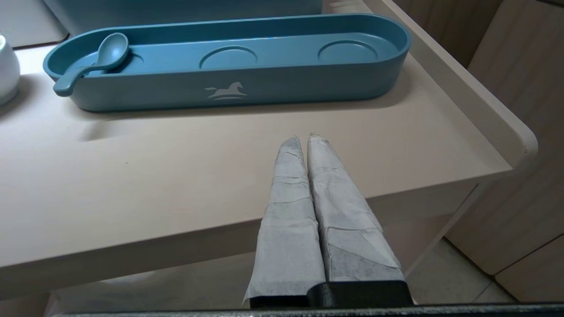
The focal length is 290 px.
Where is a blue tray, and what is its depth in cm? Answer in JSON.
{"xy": [188, 62], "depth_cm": 34.7}
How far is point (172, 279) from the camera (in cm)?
55.0
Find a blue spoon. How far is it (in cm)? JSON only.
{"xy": [112, 49], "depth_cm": 35.8}
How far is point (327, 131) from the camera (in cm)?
29.4
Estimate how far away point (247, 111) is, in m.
0.320
